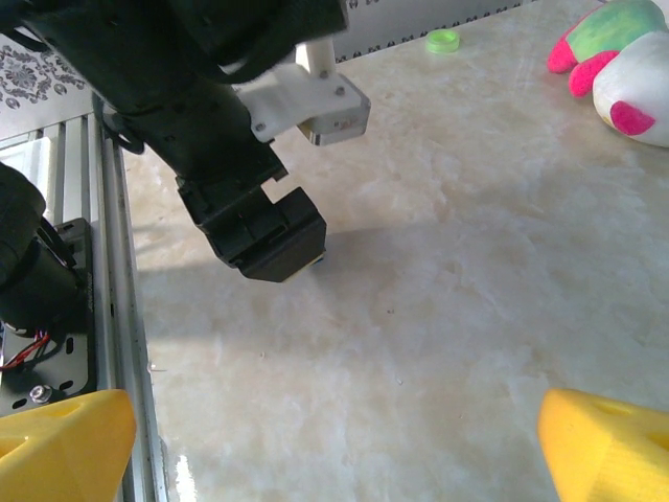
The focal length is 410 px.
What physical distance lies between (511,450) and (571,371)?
7.3 centimetres

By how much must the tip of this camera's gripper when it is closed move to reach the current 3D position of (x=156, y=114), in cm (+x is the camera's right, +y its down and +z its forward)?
(-8.4, -10.1, 9.8)

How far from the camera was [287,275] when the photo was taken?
0.923ft

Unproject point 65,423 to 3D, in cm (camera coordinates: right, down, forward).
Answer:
(-4.9, 3.0, 7.3)

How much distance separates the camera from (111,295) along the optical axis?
1.255 feet

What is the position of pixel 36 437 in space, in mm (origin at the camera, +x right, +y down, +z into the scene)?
(-50, 31, 69)

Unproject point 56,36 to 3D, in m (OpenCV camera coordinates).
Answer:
(-0.104, -0.082, 0.153)

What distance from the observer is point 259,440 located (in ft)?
0.934

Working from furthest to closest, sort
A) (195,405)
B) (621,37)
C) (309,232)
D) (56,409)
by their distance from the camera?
(621,37), (195,405), (309,232), (56,409)

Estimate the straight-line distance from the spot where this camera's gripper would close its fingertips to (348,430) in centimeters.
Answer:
20.8

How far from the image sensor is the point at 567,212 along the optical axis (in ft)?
1.229

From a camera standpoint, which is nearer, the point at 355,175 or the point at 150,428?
the point at 150,428

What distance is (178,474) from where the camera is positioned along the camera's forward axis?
27.7cm

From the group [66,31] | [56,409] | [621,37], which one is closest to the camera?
[56,409]

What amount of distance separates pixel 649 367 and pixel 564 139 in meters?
0.250

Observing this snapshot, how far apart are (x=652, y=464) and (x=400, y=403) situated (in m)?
0.239

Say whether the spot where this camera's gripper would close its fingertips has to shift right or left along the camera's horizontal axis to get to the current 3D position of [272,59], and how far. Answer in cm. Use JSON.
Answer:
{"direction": "left", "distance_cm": 2.6}

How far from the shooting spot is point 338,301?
345mm

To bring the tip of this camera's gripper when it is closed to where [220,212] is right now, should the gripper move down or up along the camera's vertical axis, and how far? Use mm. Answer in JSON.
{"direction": "up", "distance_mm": 59}

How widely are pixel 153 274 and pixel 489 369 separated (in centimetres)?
30.2

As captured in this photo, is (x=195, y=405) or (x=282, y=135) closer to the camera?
(x=195, y=405)

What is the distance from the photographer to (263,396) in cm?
30.3

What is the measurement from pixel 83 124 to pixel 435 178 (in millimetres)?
477

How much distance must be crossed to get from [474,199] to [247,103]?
0.247m

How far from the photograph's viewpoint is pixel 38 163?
0.505m

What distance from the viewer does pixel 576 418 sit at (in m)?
0.081
